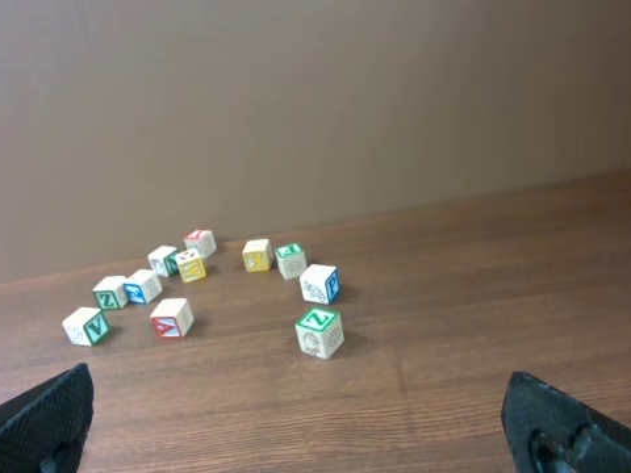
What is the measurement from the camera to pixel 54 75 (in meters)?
0.532

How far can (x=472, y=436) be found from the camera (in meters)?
0.288

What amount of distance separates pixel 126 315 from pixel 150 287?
44 mm

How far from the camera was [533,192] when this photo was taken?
0.623m

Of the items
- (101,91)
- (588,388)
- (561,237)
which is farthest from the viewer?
(101,91)

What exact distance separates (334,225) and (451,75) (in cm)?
25.6

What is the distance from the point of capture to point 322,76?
554 mm

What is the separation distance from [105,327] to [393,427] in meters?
0.334

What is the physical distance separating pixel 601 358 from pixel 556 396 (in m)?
0.312

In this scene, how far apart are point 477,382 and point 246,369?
0.193 metres

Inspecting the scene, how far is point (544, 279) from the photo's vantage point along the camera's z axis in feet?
1.417

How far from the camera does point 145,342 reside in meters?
0.443

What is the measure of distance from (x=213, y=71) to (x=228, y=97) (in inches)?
1.45

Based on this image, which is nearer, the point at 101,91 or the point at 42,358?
the point at 42,358

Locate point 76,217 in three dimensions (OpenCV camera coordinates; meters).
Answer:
(-0.357, -0.028, 0.620)

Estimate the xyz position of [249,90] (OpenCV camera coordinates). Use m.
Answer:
(-0.088, -0.193, 0.556)

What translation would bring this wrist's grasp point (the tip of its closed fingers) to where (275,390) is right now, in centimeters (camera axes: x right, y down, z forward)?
(-2.9, 9.4, 25.8)

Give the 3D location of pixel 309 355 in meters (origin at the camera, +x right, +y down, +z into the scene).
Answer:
(-0.006, 0.108, 0.387)

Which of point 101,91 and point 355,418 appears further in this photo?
point 101,91

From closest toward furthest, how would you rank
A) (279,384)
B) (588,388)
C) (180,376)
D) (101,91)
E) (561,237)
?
1. (588,388)
2. (279,384)
3. (180,376)
4. (561,237)
5. (101,91)

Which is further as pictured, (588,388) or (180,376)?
(180,376)

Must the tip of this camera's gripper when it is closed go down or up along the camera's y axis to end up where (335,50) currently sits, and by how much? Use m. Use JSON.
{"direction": "up", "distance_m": 0.271}

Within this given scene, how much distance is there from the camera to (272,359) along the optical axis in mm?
389

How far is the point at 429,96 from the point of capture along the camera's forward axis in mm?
573

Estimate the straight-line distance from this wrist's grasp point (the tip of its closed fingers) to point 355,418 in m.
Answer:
0.245

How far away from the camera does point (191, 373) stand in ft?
1.270

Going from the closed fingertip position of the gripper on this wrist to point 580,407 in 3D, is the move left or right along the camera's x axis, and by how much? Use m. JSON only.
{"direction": "right", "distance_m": 0.050}
